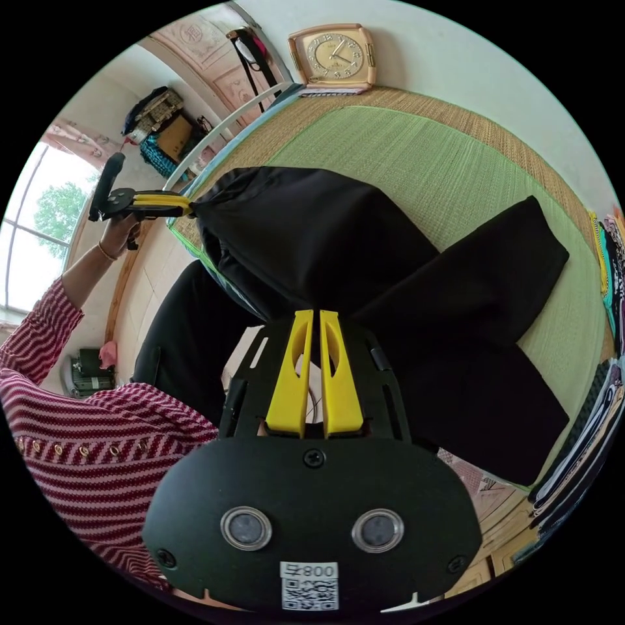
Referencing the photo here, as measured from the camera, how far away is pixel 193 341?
0.38 m

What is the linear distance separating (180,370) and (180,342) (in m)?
0.07

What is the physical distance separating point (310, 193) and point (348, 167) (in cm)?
16.6

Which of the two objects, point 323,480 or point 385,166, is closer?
point 323,480

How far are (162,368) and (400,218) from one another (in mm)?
581

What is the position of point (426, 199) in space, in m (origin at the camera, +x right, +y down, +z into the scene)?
(0.237, -0.251, 0.304)

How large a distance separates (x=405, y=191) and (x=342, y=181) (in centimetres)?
14.5

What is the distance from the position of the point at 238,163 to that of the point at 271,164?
0.18 metres

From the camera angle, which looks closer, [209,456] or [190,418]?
[209,456]

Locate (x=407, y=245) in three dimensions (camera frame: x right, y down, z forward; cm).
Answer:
(15.6, -12.0, 27.6)

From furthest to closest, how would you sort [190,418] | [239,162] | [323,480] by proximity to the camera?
[239,162] → [190,418] → [323,480]

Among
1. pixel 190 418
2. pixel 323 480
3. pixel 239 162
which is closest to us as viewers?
pixel 323 480

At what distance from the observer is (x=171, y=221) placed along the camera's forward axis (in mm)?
512

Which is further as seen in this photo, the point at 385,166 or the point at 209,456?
the point at 385,166

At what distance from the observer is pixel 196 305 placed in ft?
1.32

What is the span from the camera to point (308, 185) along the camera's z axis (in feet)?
1.06

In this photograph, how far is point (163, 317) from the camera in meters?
0.36

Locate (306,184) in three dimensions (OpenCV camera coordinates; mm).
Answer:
(-19, -275, 324)

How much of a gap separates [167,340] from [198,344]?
3.03 inches

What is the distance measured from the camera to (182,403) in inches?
11.73

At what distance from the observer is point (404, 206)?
0.32 metres

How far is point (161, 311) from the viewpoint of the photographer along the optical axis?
0.37 meters

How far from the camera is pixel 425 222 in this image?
0.991ft
